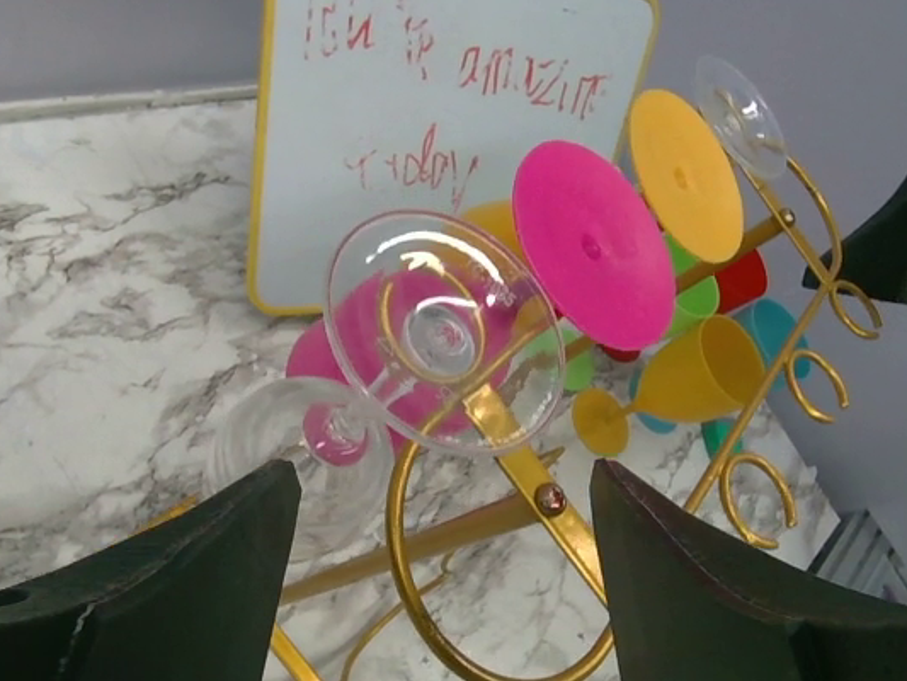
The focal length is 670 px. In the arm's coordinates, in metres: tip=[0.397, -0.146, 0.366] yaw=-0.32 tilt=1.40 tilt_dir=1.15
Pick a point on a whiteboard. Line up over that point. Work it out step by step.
Whiteboard: pixel (409, 87)
Spot straight below the gripper: (175, 655)
Offset right in the picture ≈ 0.054 m
Offset up in the picture ≈ 0.370 m
Picture right, in the arm's axes = (cos(yaw), sin(yaw)) = (cos(-0.32), sin(-0.32)) = (0.949, -0.315)
Picture up, in the arm's axes = (-sin(yaw), cos(yaw)) = (0.315, 0.949)
Move = offset right * picture right + offset up * picture up = 0.054 * (0.949, -0.315) + 0.370 * (0.315, 0.949) = (0.168, 0.334) m
Goal = tip + move = (0.397, -0.146) + (0.168, 0.334) = (0.565, 0.188) m
Distance to move = sqrt(0.168^2 + 0.334^2) = 0.374 m
Lined up already (within 0.02 m)? 0.374 >= 0.02, so no
